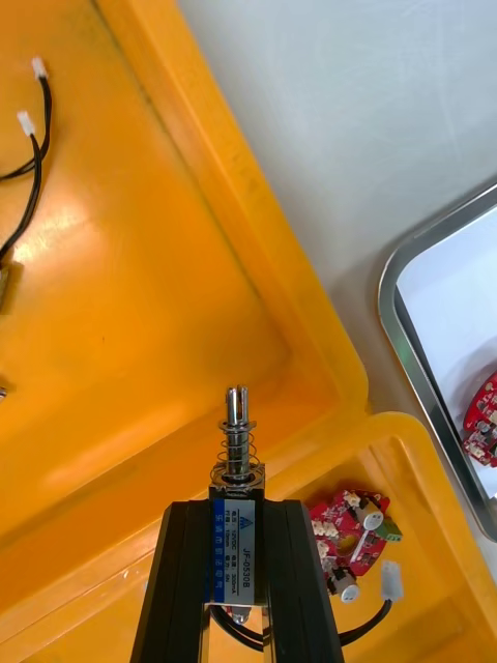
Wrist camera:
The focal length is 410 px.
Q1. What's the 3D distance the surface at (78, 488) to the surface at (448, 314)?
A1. The distance is about 10.6 inches.

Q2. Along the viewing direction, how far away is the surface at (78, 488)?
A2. Around 10.1 inches.

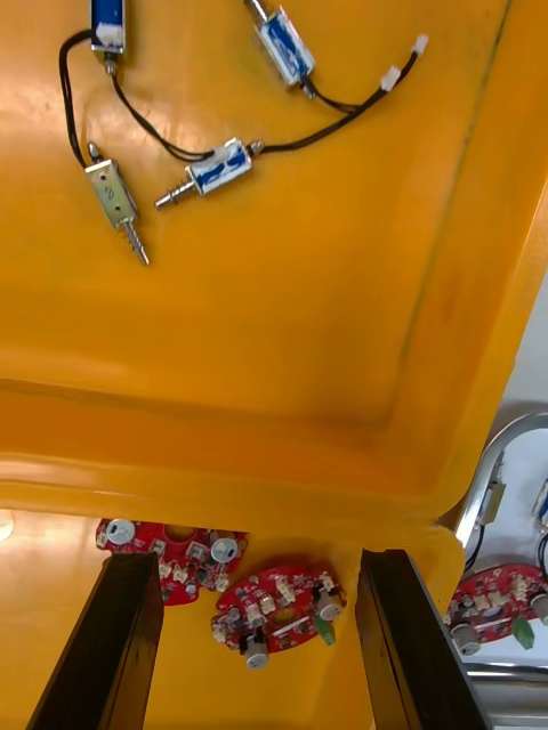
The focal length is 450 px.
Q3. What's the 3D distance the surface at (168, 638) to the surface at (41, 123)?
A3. The distance is about 12.9 inches.

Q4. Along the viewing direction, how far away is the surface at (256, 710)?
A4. Around 13.5 inches.

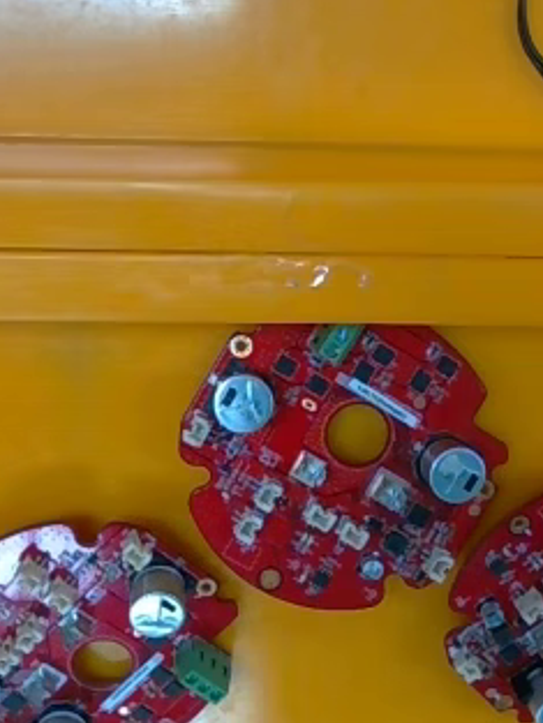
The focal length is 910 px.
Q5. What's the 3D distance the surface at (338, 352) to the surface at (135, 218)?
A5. The distance is about 3.3 inches.

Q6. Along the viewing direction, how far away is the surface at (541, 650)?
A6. Around 10.9 inches.

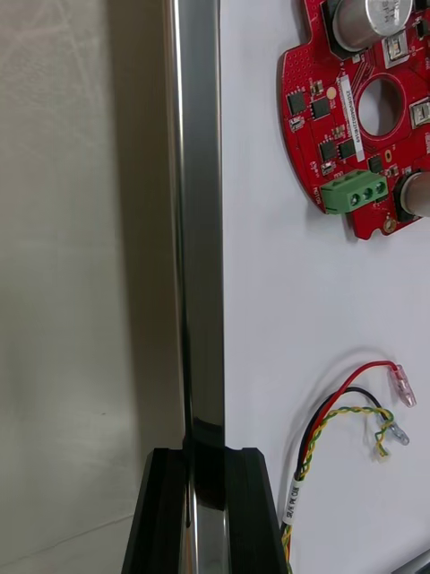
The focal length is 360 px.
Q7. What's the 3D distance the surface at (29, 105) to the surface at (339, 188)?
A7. The distance is about 3.9 inches.

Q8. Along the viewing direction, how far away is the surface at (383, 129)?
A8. Around 5.3 inches.

